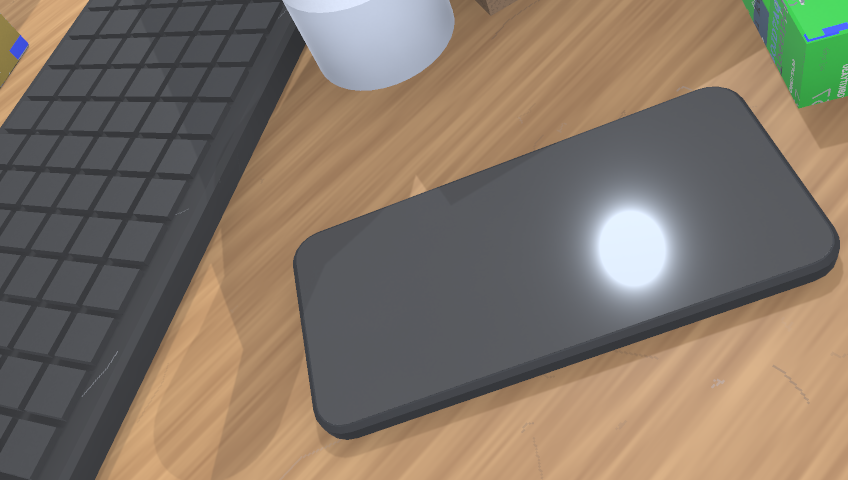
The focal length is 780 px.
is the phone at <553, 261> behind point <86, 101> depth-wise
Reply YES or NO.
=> NO
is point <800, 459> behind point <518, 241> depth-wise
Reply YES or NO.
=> NO
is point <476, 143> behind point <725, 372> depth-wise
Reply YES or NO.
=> YES
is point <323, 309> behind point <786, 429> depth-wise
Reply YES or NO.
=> YES
